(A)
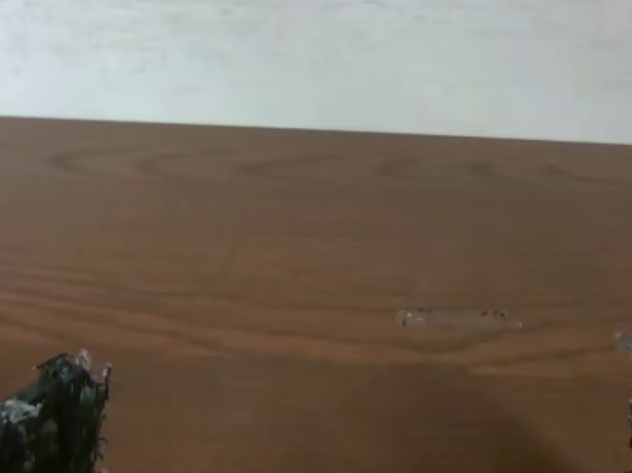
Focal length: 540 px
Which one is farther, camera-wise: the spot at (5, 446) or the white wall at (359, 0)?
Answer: The white wall at (359, 0)
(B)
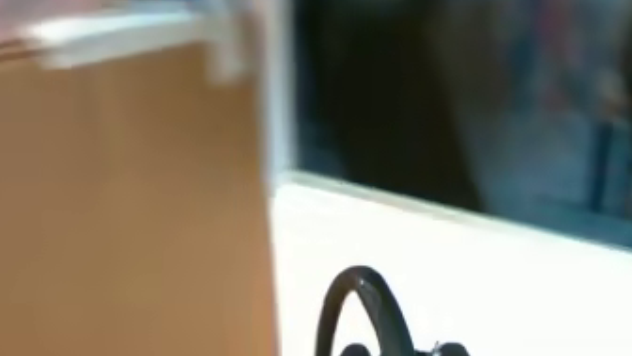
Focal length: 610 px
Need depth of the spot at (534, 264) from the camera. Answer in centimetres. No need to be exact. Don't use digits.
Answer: Sixty-six centimetres
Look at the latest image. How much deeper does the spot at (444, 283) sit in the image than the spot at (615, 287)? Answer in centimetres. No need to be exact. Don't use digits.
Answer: Thirteen centimetres
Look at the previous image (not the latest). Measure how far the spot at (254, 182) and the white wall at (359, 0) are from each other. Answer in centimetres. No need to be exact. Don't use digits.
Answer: Twenty-one centimetres
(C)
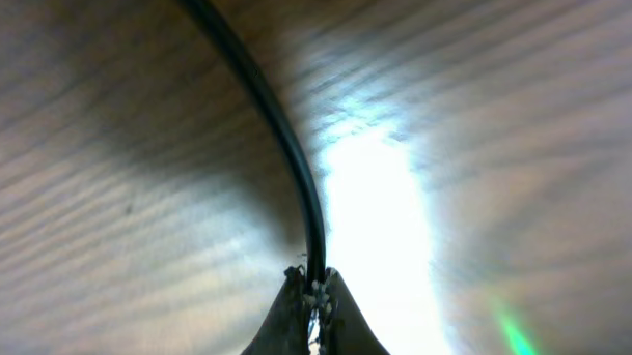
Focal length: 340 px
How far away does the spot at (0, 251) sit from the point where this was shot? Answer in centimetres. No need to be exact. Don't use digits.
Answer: Nine centimetres
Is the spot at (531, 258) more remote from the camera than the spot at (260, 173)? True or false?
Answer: True
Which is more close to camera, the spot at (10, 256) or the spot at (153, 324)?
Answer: The spot at (10, 256)
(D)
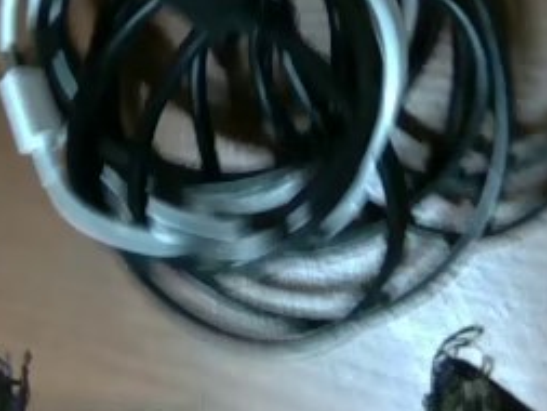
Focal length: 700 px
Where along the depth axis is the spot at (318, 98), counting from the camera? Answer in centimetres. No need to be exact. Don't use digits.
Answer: Sixteen centimetres
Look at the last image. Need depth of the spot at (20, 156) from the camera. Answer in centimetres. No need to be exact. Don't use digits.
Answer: Twenty-two centimetres
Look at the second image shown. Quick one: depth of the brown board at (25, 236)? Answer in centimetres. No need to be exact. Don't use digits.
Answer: Sixty-one centimetres
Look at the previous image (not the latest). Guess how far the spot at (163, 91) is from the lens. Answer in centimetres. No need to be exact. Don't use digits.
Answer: Seven centimetres
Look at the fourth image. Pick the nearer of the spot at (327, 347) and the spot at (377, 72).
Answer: The spot at (377, 72)
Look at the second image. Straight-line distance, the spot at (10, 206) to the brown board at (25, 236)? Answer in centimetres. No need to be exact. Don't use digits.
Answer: Four centimetres
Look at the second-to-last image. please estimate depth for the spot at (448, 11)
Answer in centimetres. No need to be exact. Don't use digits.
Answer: Seven centimetres
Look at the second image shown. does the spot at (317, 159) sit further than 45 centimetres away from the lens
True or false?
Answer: True
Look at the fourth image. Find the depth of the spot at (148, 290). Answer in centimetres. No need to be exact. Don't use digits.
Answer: Twenty-two centimetres
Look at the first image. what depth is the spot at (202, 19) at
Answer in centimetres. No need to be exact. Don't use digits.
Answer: Fifty-seven centimetres
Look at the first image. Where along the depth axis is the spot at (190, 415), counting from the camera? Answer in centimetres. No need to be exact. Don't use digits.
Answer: Thirty centimetres
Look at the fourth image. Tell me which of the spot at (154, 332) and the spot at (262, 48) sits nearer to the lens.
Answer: The spot at (262, 48)
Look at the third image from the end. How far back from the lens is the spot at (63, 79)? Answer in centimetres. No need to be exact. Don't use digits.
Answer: Fifty-nine centimetres
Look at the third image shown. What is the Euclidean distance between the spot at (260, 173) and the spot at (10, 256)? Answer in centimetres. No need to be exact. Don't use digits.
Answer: Eight centimetres
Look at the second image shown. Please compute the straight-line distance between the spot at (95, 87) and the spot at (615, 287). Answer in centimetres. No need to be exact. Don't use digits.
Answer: Fifty-six centimetres
